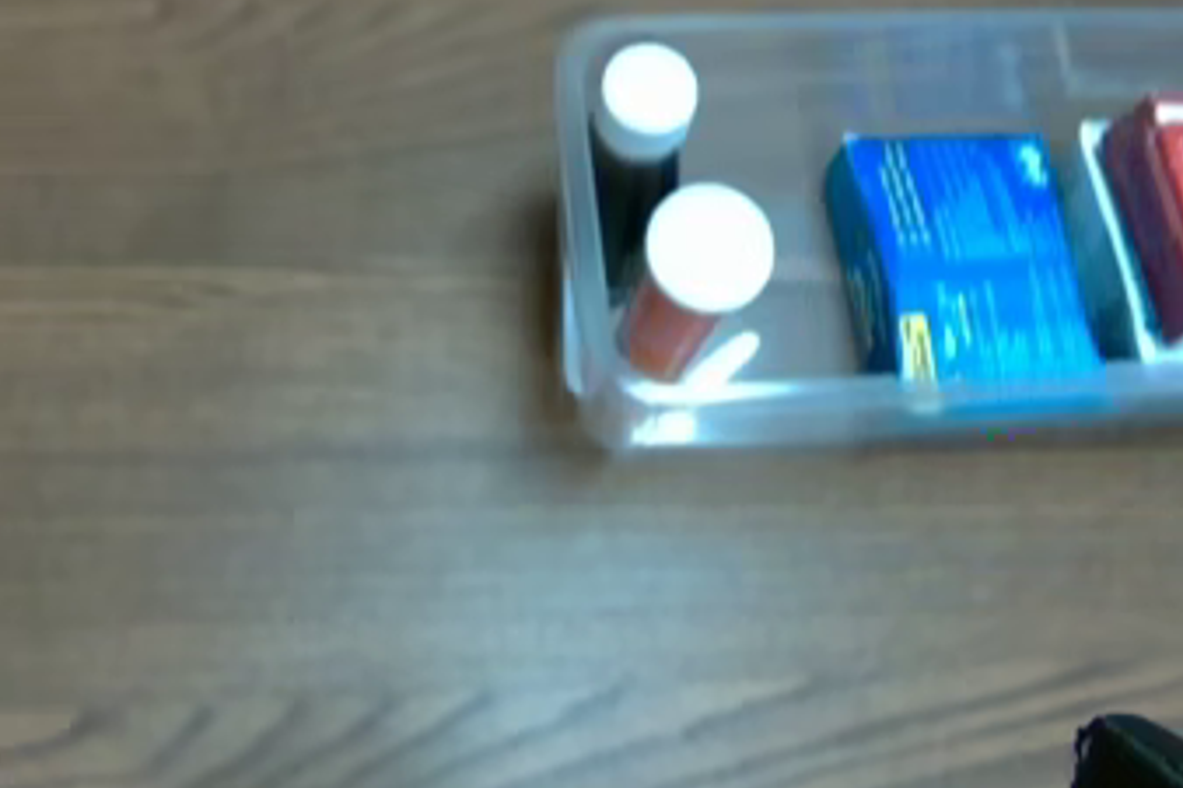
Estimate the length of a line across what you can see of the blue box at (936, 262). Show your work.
True span ≈ 8.1 cm
Opposite edges: (847, 283), (1062, 234)
Span in the image = √((1062 - 847)² + (283 - 234)²) = 221 px
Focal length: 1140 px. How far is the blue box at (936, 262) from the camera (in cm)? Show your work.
Depth = focal length × true span / span in the image = 1140 × 8.1 / 221 = 41.8 cm
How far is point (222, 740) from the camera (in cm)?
37.6
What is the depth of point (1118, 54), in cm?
39.6
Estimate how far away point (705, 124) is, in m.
0.473
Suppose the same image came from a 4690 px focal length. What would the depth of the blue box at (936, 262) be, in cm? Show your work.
Depth = focal length × true span / span in the image = 4690 × 8.1 / 221 = 171.9 cm
